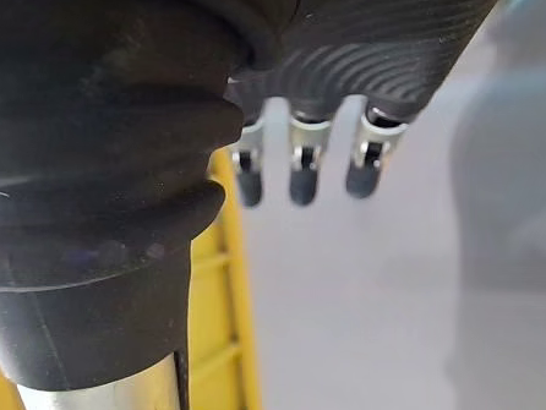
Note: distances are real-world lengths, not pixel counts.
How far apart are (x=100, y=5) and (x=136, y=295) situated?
39mm

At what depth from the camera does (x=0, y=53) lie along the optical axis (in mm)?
44

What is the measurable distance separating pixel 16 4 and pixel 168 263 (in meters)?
0.038

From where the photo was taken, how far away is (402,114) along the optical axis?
0.485 feet

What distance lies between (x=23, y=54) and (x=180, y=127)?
0.073ft

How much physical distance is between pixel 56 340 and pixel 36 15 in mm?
44

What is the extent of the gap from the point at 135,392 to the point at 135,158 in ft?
0.136

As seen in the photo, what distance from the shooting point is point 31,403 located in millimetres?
60

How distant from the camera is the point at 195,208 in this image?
0.204 feet

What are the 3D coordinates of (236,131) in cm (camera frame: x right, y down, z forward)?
(-0.8, -1.5, 8.0)

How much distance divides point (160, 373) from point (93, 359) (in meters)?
0.014

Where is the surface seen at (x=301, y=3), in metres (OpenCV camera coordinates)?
(0.005, -0.038, 0.075)

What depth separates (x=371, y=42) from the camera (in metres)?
0.104

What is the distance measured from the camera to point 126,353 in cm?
5.9

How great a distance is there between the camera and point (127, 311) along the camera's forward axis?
0.057 meters

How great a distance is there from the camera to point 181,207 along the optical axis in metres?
0.060

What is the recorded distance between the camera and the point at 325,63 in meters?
0.112

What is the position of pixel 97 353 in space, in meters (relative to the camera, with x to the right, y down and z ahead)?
(-0.029, 0.024, 0.057)
